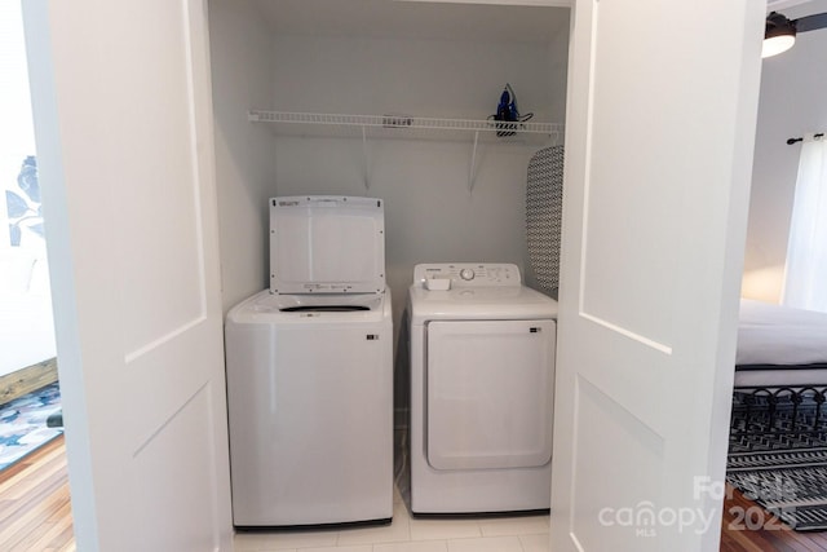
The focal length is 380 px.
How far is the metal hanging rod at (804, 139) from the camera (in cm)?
361.6
